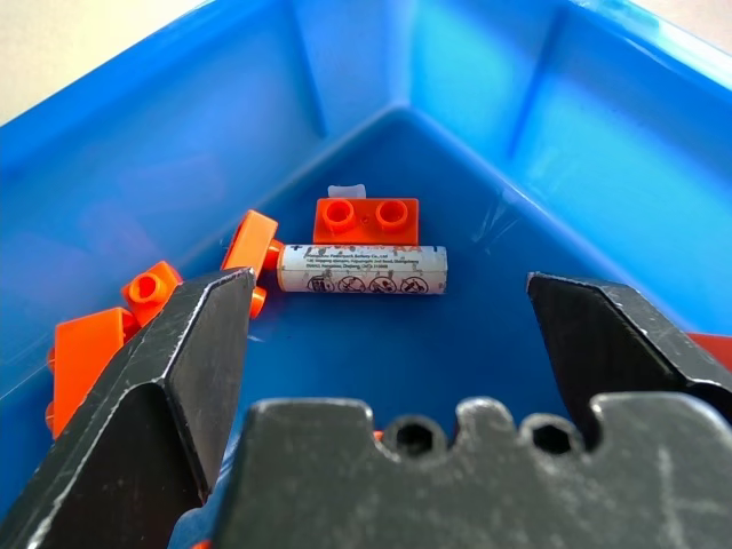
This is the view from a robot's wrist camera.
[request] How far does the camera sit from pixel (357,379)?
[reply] 13.4 cm
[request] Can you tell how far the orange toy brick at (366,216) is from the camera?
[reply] 14.3 cm
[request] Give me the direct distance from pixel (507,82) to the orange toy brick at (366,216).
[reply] 5.8 cm
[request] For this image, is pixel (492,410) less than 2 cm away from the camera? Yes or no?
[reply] no
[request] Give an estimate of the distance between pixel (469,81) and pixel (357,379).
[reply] 10.2 cm
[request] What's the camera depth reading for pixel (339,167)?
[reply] 16.7 cm
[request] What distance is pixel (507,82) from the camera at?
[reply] 13.5 cm
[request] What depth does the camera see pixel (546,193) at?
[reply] 15.1 cm
